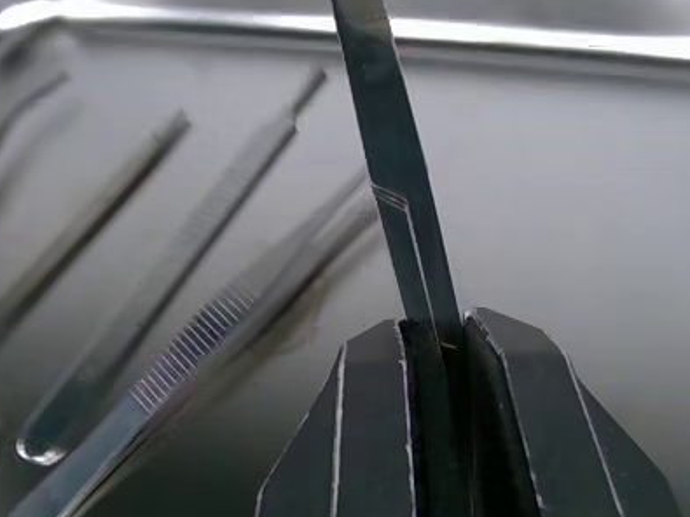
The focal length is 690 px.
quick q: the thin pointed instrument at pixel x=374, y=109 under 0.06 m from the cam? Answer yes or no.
no
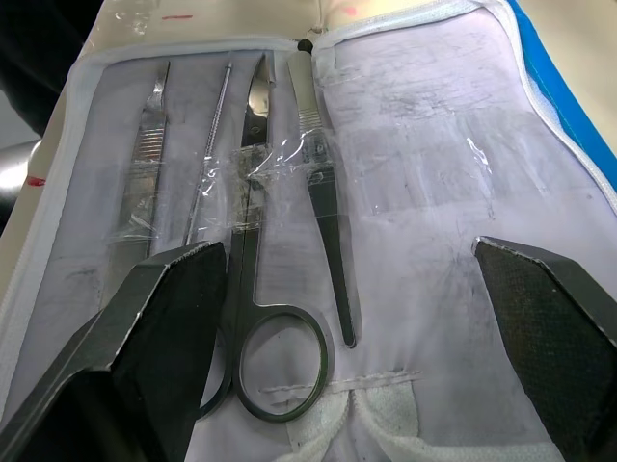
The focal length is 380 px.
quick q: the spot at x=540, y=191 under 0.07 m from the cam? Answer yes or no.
no
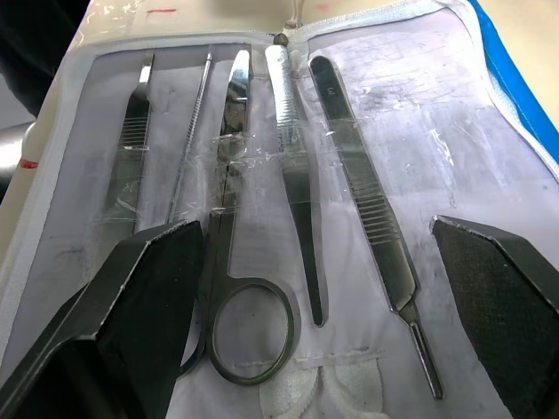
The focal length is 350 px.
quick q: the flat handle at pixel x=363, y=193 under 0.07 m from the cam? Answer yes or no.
no
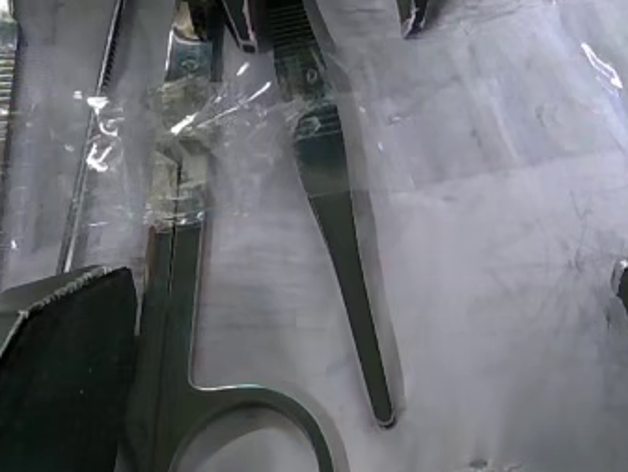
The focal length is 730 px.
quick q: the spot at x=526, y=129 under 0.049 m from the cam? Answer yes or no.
no
